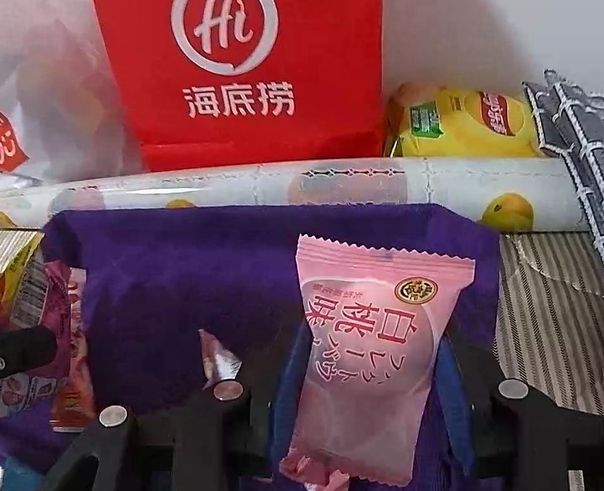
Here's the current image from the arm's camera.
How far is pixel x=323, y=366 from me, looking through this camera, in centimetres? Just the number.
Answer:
10.8
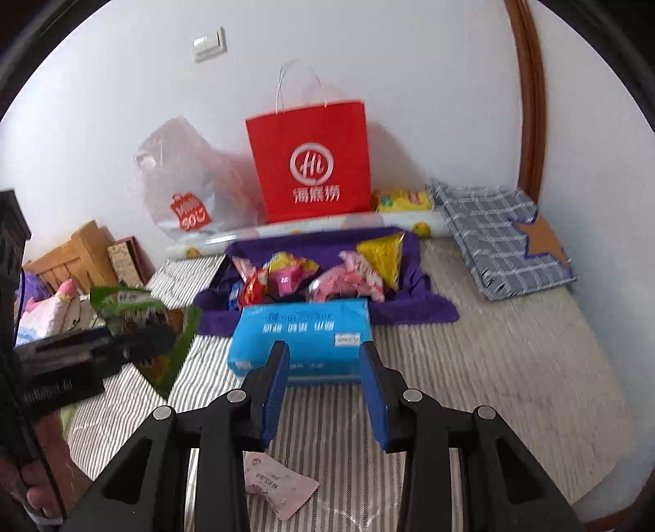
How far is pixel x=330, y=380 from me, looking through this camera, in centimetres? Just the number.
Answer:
27.0
